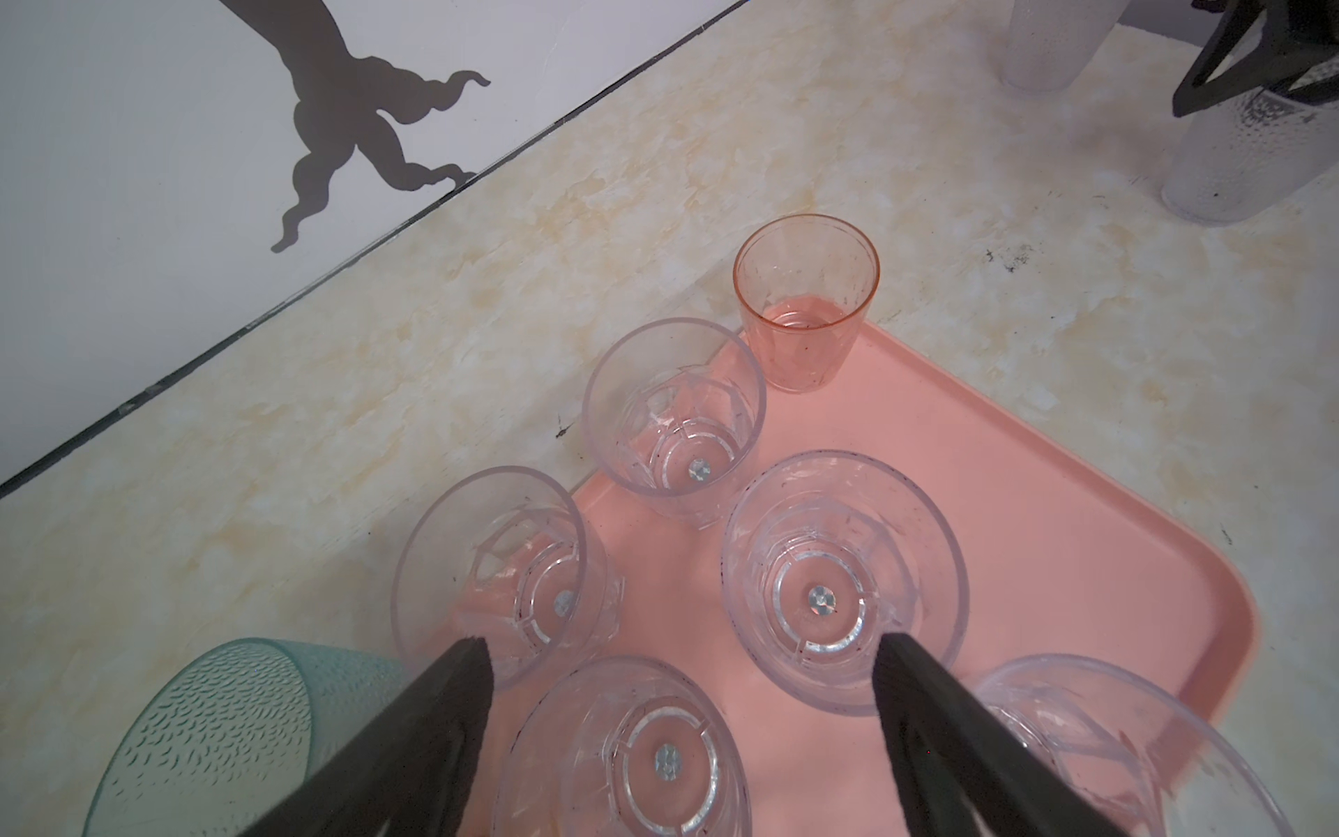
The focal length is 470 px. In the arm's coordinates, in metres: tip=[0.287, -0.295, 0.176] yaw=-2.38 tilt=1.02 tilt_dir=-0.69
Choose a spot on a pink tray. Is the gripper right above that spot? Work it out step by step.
Pink tray: pixel (1090, 577)
Where the gripper would land: (736, 685)
Gap right in the image ~ 0.173 m
Gap up in the image ~ 0.039 m
Image right, in the arm's axes = (cos(yaw), sin(yaw)) = (cos(-2.38), sin(-2.38)) = (-0.724, -0.690)
Image up, in the arm's axes = (-sin(yaw), cos(yaw)) = (0.690, -0.724)
Move = gap right * image right + gap up * image up = 0.173 * (-0.724, -0.690) + 0.039 * (0.690, -0.724) = (-0.098, -0.148) m
Goal = tip + move = (0.287, -0.295) + (-0.098, -0.148) = (0.189, -0.443) m
Distance to move = sqrt((-0.098)**2 + (-0.148)**2) = 0.178 m
Lined up (within 0.02 m)? 0.178 >= 0.02, so no
